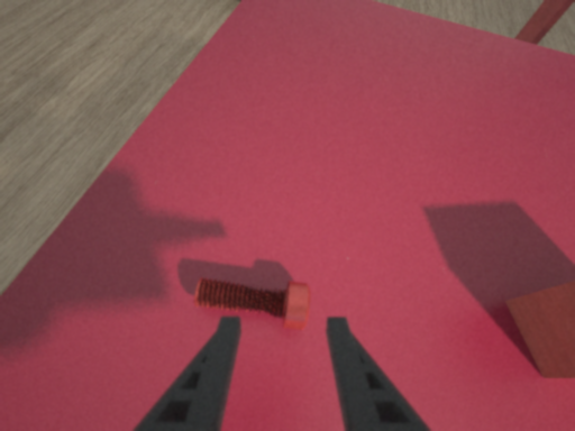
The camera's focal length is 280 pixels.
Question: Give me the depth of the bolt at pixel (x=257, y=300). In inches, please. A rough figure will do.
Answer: ~6 inches

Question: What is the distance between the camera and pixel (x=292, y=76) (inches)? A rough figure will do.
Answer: ~11 inches

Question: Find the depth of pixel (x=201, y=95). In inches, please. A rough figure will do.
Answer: ~10 inches

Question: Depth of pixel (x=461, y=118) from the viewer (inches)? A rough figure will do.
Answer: ~11 inches

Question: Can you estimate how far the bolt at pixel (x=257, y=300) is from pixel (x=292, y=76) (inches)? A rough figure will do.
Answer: ~9 inches

